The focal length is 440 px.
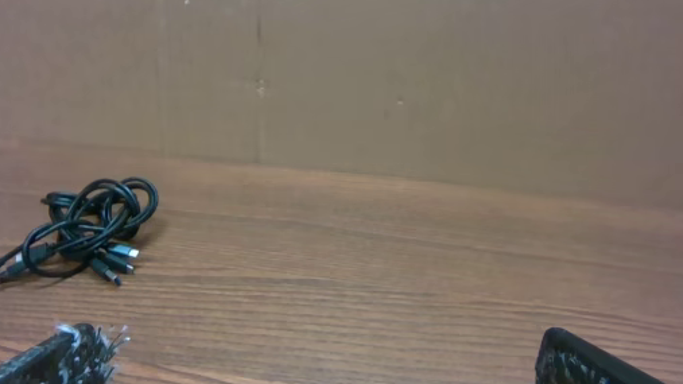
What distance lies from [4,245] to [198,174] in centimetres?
23.8

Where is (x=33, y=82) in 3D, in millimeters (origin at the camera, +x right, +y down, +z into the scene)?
(-458, -162, 626)

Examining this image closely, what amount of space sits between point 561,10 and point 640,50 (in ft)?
0.36

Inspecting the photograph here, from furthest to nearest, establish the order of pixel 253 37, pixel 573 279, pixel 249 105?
pixel 249 105 → pixel 253 37 → pixel 573 279

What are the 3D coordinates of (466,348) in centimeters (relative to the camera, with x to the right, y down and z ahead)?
(9.7, 12.2, 34.6)

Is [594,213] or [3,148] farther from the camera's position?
[3,148]

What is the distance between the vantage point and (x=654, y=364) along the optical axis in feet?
1.13

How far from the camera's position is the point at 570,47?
544 millimetres

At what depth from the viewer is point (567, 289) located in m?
0.42

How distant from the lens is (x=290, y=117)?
61.3cm

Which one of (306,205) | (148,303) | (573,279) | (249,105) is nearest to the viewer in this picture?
(148,303)

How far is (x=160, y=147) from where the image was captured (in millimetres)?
650

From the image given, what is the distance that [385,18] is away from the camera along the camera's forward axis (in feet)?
1.80

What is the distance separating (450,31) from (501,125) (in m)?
0.14

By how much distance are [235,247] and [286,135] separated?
228 millimetres

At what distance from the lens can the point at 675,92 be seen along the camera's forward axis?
1.814 feet

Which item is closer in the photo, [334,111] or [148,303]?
[148,303]

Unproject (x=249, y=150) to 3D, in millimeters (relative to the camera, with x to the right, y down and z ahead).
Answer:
(-135, -61, 639)

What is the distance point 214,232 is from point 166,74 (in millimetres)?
272

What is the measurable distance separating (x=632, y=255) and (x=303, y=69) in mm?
447

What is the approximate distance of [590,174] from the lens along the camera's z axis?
1.989 ft

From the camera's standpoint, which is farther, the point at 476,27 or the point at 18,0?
the point at 18,0

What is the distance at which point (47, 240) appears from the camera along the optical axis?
1.403 feet
